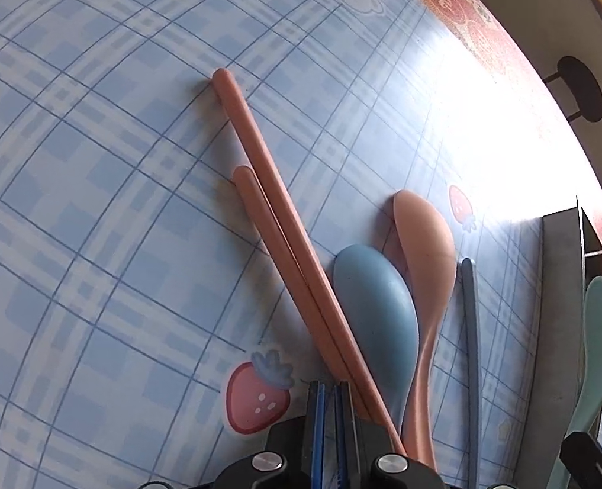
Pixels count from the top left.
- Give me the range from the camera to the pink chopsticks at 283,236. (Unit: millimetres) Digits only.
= 124
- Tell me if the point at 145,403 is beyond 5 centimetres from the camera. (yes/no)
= Yes.
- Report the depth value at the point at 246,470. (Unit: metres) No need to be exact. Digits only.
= 0.07
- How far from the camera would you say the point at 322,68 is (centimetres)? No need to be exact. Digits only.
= 17
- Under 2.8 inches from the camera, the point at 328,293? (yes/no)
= No.
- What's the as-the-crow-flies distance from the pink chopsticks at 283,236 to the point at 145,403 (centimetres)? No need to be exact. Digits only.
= 7
